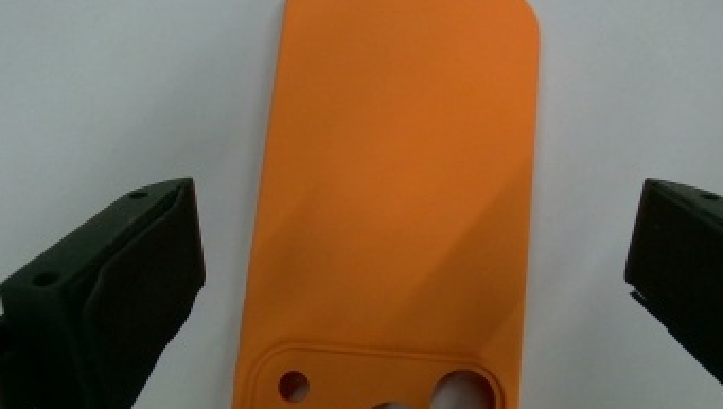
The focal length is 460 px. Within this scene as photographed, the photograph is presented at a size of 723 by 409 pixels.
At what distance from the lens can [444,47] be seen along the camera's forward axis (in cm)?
13.1

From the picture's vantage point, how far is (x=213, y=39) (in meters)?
0.142

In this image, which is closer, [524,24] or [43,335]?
[43,335]

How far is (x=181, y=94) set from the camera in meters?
0.140

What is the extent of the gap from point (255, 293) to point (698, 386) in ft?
0.442

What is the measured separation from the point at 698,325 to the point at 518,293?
6.1cm

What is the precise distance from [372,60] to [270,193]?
4.7 centimetres

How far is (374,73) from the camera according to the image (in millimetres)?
130

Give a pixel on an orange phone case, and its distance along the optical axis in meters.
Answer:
(403, 155), 0.127 meters

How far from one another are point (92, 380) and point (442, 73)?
108 millimetres

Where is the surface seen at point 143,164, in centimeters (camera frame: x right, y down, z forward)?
(-6.4, -1.2, 13.8)

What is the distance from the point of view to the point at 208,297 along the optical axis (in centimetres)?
13.4

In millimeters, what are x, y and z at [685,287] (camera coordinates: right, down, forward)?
(48, 12, 65)

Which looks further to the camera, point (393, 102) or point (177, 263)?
point (393, 102)

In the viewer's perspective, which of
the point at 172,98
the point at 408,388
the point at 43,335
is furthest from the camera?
the point at 172,98

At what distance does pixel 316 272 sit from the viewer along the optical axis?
12.3 centimetres

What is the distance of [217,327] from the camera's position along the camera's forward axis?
5.25 inches

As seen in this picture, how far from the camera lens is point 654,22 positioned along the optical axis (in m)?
0.146
